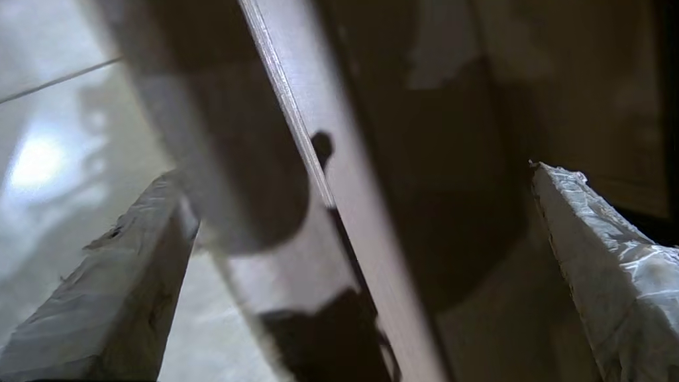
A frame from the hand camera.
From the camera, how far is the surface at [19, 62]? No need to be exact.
~35 cm
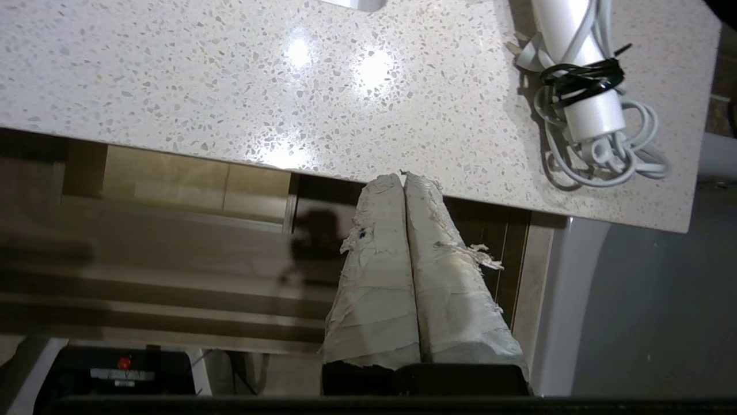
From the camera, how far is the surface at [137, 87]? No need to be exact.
~23 cm
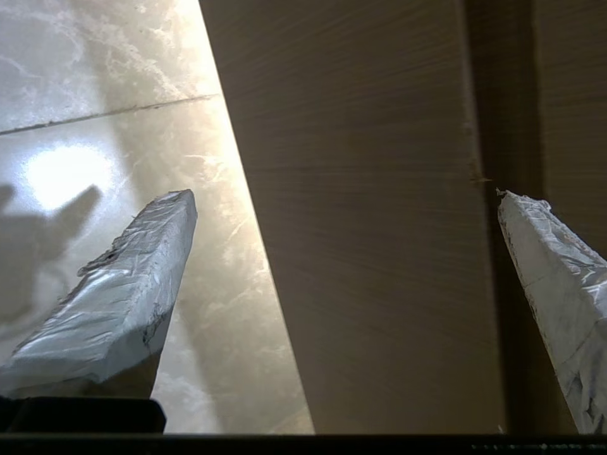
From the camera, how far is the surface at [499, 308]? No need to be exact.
~20 cm
